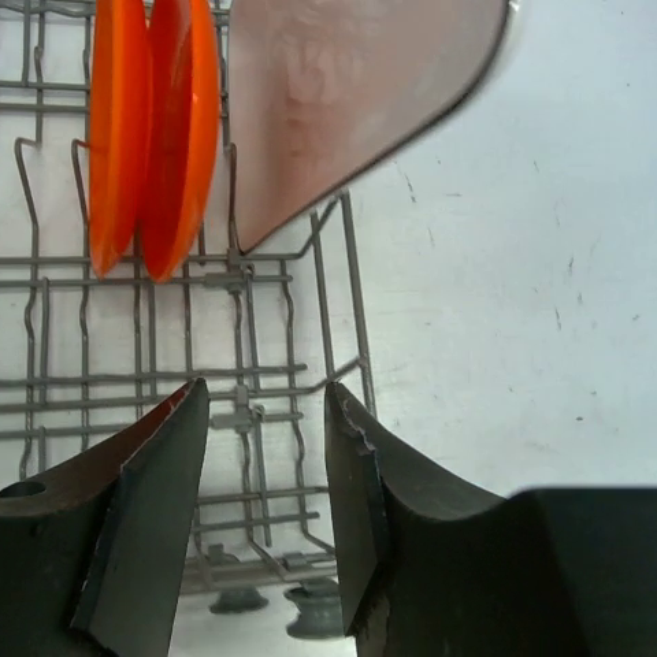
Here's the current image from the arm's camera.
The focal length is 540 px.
Sideways distance, fingertips to the orange-red plate located at x=182, y=26? Round it. Answer in a sentence.
My estimate is 0.03 m left.
How much further along its pointing direction must the tool tip go to reach the level of the orange-red plate located at x=182, y=26? Round it. Tell me briefly.
0.14 m.
